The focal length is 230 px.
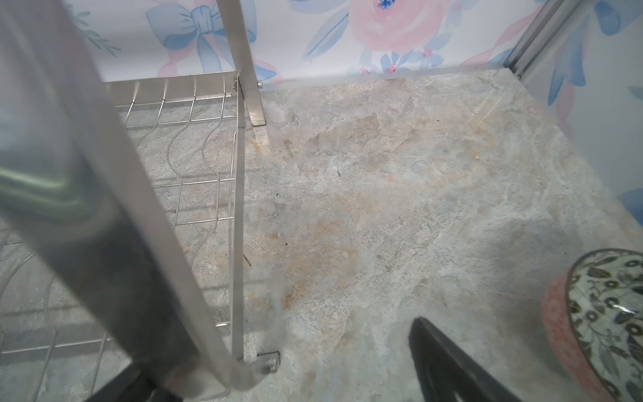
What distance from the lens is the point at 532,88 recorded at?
1.271 feet

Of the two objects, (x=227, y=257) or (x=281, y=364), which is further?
(x=227, y=257)

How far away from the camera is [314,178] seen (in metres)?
0.275

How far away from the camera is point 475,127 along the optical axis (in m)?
0.308

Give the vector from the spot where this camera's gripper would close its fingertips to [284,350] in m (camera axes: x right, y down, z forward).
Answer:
(-0.016, 0.071, 0.101)

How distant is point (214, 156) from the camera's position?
292 millimetres

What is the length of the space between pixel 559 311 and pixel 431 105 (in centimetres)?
26.4

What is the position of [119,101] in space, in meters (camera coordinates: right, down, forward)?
(-0.232, -0.117, 0.283)

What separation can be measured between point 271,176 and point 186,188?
0.101 m

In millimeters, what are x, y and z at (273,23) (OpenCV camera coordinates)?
(-43, -235, 318)

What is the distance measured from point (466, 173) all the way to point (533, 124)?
0.139m

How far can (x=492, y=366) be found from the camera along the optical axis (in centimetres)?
18.7

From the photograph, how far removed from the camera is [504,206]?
0.830 feet

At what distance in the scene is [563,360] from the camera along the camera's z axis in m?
0.164

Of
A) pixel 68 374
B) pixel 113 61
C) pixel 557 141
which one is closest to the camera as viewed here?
pixel 68 374

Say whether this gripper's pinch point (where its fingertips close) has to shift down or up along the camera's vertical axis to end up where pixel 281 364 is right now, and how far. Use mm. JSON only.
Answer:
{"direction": "down", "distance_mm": 79}

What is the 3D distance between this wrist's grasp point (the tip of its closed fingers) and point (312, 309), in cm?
12.3

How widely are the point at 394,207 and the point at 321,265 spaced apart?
104 mm

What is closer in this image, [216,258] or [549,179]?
[216,258]

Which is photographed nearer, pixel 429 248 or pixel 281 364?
pixel 281 364

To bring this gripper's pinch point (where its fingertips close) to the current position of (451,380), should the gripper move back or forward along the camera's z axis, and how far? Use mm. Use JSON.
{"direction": "back", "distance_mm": 24}

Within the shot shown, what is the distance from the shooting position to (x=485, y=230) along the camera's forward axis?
0.241 m

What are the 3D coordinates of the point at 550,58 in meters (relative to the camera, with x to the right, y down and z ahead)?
(0.393, -0.213, 0.360)

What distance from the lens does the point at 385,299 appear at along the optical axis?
212mm

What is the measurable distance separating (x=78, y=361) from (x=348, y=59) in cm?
47.3

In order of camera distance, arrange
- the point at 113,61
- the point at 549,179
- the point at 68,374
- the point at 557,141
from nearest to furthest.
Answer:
1. the point at 68,374
2. the point at 549,179
3. the point at 557,141
4. the point at 113,61

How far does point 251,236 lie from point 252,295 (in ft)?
0.185
